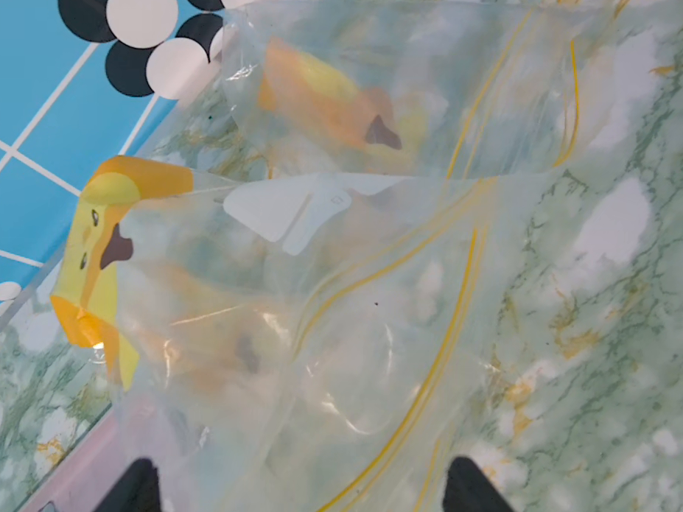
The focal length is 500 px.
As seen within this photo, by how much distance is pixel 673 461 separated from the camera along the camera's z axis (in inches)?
8.45

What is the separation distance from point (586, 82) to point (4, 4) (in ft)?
1.215

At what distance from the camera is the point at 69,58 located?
1.175 ft

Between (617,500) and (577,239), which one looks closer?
(617,500)

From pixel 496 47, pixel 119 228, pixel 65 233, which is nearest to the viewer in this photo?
pixel 119 228

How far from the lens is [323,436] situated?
0.273 metres

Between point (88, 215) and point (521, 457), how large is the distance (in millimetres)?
218

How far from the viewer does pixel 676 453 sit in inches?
8.46

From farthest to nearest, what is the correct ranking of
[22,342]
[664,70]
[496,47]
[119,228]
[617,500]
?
[22,342] > [496,47] > [664,70] > [617,500] > [119,228]

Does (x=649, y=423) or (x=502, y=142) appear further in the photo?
(x=502, y=142)

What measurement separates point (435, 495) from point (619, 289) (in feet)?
0.391

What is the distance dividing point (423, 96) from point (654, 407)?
6.96 inches

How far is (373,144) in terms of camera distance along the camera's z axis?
0.975ft

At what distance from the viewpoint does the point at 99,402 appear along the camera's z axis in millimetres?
347

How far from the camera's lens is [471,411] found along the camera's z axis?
247 mm

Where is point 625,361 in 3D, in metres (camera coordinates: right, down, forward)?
(0.117, 0.039, 0.227)

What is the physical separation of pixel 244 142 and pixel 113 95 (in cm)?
15.2

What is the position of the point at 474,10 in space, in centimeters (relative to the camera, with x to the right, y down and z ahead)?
(7.6, -13.5, 28.8)

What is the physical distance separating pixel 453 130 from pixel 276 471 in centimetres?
20.0

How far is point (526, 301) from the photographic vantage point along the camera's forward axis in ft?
0.809

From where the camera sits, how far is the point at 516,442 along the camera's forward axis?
9.35 inches

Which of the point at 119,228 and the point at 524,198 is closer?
the point at 119,228

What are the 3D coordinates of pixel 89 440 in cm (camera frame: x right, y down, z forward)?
(-17.6, 11.9, 33.8)
